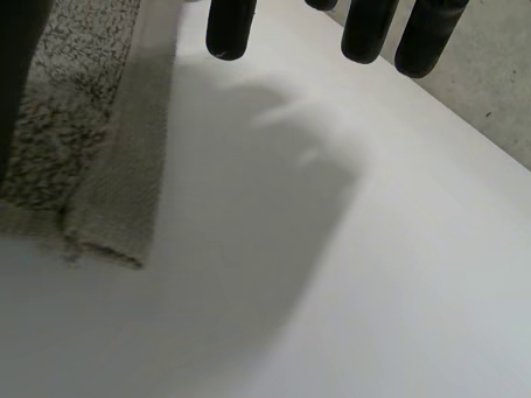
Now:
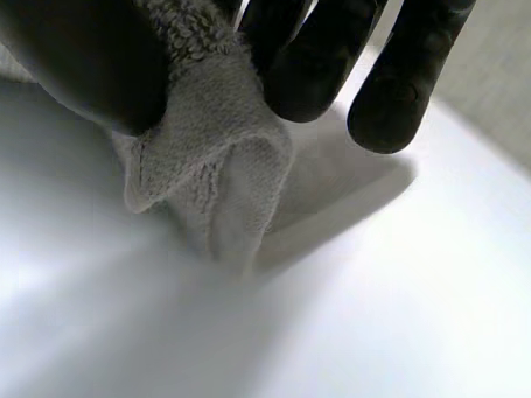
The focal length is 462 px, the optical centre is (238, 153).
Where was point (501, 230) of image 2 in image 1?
[463, 194]
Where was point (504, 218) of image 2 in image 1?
[464, 180]
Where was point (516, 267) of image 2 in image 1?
[490, 241]
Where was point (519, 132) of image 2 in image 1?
[467, 79]
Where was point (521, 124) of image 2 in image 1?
[468, 68]
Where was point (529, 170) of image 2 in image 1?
[479, 126]
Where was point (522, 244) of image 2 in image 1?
[490, 211]
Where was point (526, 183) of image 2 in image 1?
[479, 140]
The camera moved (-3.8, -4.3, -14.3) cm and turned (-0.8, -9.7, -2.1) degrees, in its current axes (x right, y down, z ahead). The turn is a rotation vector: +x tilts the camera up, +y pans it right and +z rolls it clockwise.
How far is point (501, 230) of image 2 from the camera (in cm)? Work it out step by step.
Match in image 1: (463, 194)
Lens distortion: small
With the camera's turn undone = (463, 194) rotated by (0.8, 9.7, 2.1) degrees = (567, 202)
Parallax in x = 567 - 501 = 66 px
Pixels from centre = 567 - 238 = 329 px
Depth = (focal length · move right - pixels from centre · move ahead) / parallax = (462 · (-3.8) - 329 · (-14.3)) / 66 = (-1755.6 - (-4704.7)) / 66 = 2949.1 / 66 = 44.7 cm
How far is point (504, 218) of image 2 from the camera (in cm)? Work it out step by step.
Match in image 1: (464, 180)
Lens distortion: small
With the camera's turn undone = (464, 180) rotated by (0.8, 9.7, 2.1) degrees = (569, 187)
Parallax in x = 569 - 504 = 65 px
Pixels from centre = 569 - 238 = 331 px
Depth = (focal length · move right - pixels from centre · move ahead) / parallax = (462 · (-3.8) - 331 · (-14.3)) / 65 = (-1755.6 - (-4733.3)) / 65 = 2977.7 / 65 = 45.8 cm
